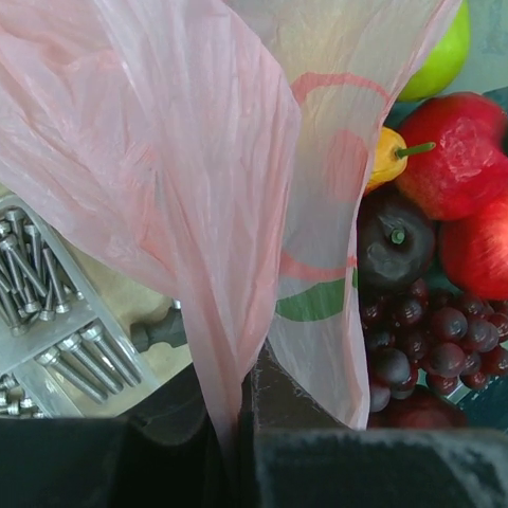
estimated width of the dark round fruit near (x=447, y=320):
2.2 centimetres
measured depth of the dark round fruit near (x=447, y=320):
27.0 centimetres
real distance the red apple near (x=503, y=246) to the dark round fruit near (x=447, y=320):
5.7 centimetres
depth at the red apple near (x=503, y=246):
27.4 centimetres
